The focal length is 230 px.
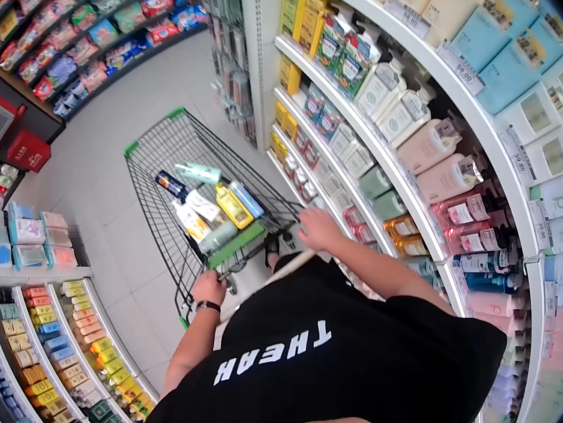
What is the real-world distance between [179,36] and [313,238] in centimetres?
253.9

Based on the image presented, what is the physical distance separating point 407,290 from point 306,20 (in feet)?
2.341

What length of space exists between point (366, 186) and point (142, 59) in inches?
98.05

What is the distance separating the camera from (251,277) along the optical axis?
1.437m

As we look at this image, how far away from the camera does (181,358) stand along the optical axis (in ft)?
1.242

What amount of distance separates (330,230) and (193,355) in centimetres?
45.8

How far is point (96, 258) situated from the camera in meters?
1.476

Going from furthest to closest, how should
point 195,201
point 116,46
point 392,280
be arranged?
point 116,46 → point 195,201 → point 392,280

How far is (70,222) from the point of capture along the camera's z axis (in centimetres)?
152.4

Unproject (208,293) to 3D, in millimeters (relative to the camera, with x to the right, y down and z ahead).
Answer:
(-205, 233, 605)

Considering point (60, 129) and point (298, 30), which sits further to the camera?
point (60, 129)

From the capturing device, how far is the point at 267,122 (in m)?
1.223

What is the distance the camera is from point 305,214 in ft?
2.165

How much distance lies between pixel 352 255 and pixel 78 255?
76.17 inches

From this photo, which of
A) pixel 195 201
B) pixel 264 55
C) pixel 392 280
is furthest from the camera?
pixel 195 201

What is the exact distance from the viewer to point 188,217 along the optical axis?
3.479ft

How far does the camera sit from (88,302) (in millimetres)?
1201

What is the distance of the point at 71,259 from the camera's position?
1182mm

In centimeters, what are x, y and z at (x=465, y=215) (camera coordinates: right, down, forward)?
(42.9, 0.6, 40.7)

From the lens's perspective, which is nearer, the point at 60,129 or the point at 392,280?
the point at 392,280

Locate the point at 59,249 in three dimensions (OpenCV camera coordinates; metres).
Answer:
(-1.655, 0.277, 1.098)

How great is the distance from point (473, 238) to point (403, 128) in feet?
1.027

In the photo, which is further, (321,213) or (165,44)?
(165,44)
